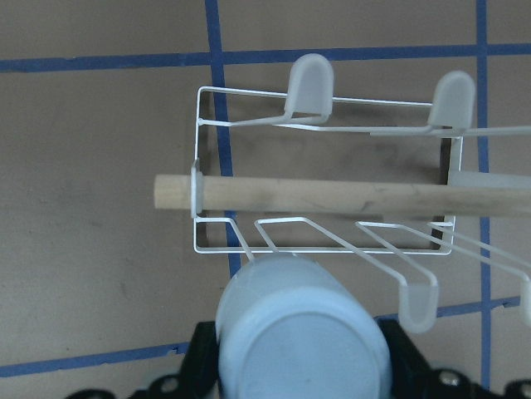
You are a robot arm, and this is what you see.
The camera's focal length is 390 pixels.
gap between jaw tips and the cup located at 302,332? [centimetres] 3.8 centimetres.
